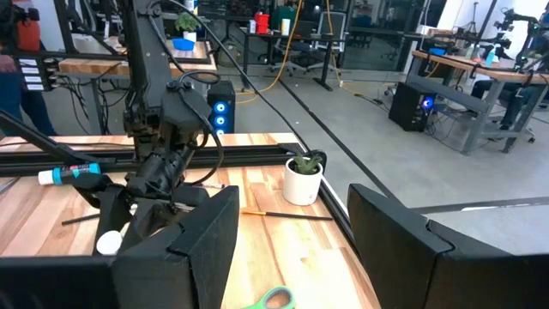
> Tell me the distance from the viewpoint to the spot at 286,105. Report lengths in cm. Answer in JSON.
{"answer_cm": 367.3}
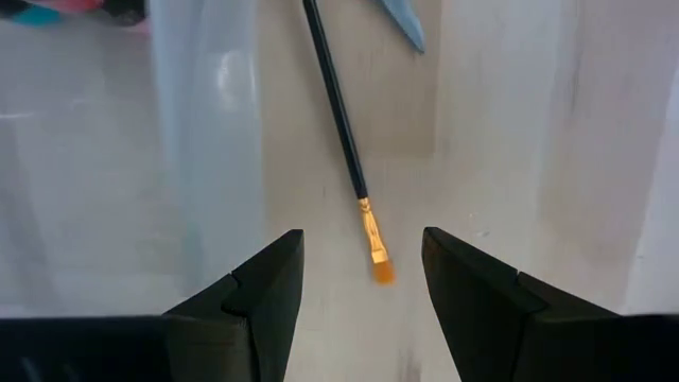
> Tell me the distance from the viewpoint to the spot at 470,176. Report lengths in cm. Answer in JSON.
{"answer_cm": 14.6}
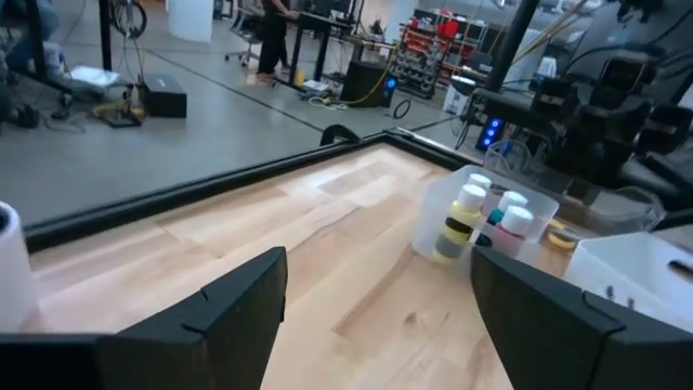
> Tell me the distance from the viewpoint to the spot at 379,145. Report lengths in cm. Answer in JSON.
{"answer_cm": 79.7}
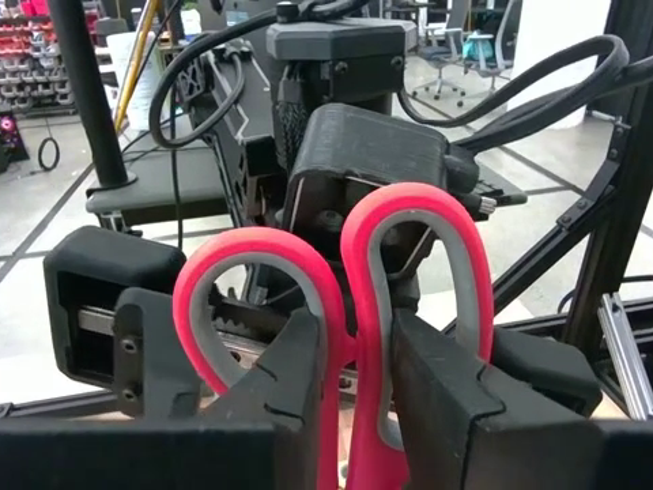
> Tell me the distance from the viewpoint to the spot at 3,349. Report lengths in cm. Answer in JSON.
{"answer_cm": 191.1}
